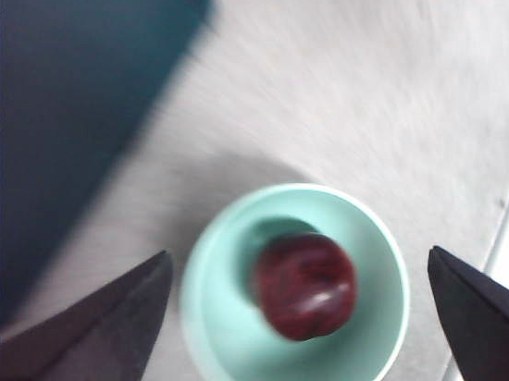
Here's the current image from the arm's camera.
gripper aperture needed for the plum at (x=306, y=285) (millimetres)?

56mm

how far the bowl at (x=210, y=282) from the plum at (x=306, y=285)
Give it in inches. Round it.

2in

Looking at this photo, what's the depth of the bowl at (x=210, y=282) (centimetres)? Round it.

24cm

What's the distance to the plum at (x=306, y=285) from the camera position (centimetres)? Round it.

23cm

